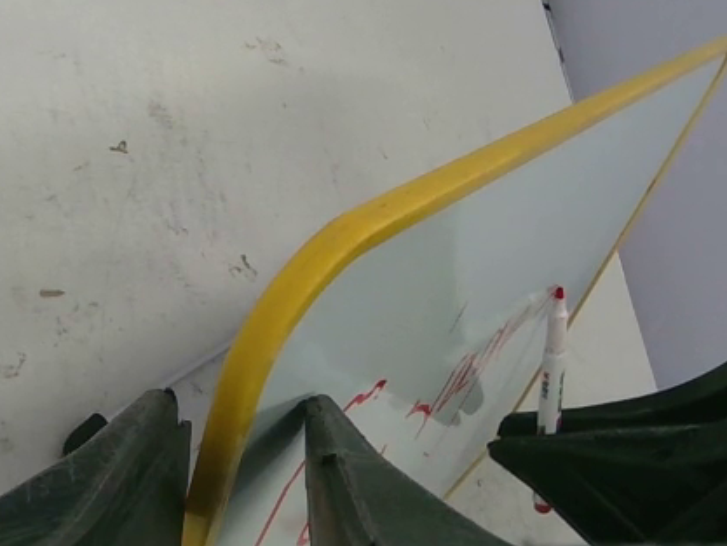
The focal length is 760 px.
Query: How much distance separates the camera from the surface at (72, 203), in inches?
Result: The surface at (72, 203) sits about 13.7 in away.
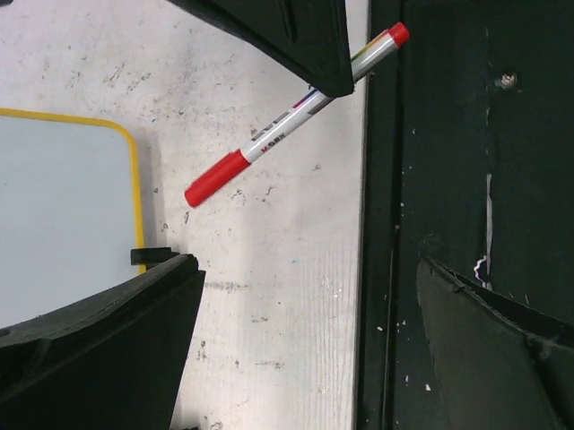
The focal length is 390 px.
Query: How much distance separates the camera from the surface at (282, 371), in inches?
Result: The surface at (282, 371) sits about 11.6 in away.
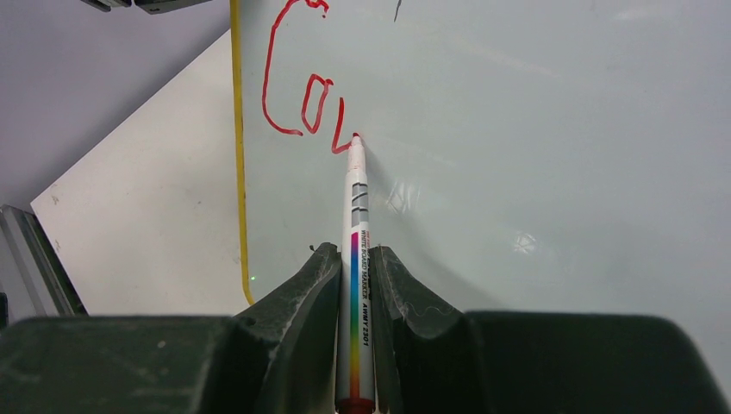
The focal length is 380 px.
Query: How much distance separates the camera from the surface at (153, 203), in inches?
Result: The surface at (153, 203) sits about 15.7 in away.
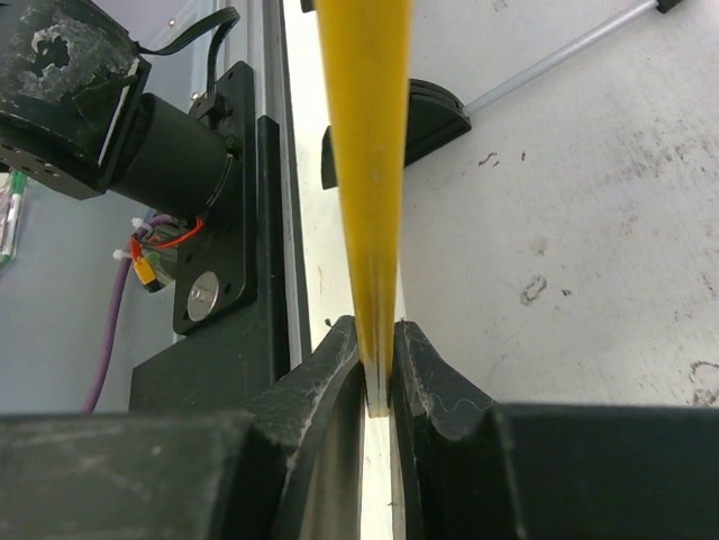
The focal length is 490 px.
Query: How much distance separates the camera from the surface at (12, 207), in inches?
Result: The surface at (12, 207) sits about 25.5 in away.
